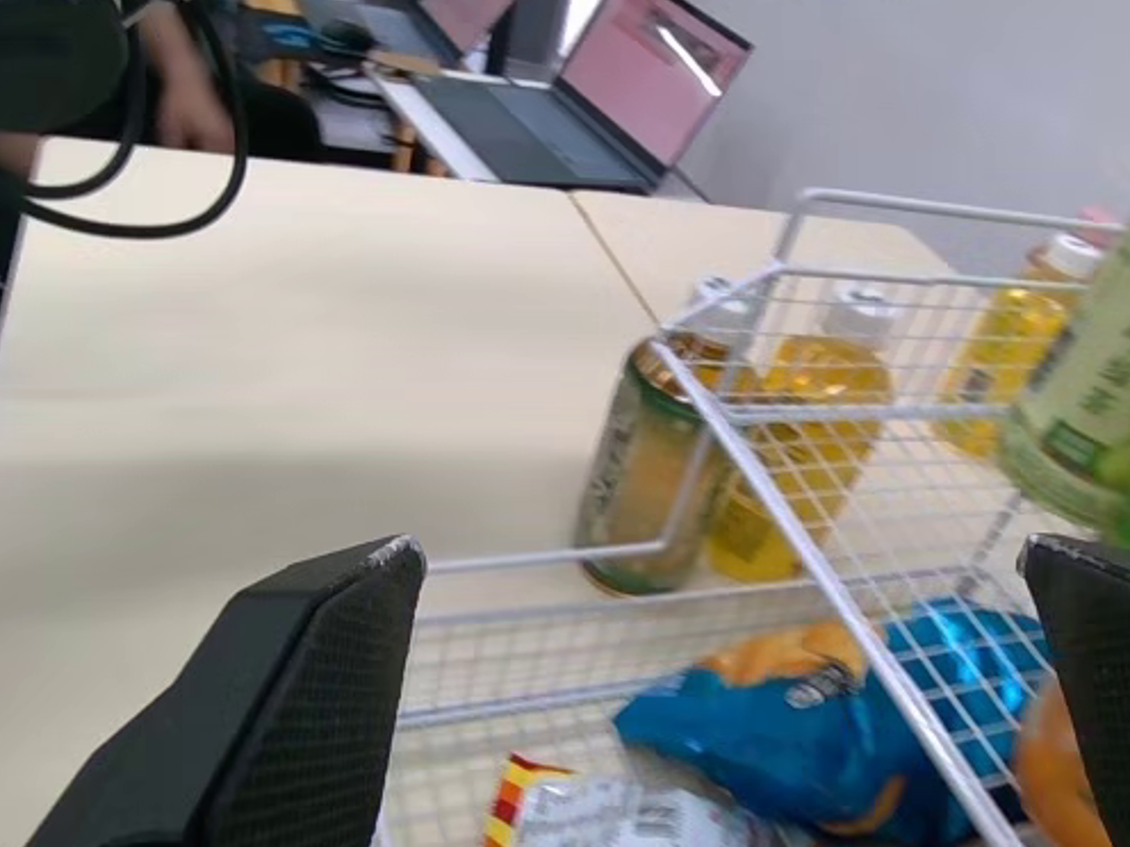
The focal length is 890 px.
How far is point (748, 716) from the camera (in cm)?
28.0
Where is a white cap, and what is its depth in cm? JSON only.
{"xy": [862, 317], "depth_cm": 36.6}
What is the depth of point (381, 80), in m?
1.19
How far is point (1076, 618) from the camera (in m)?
0.09
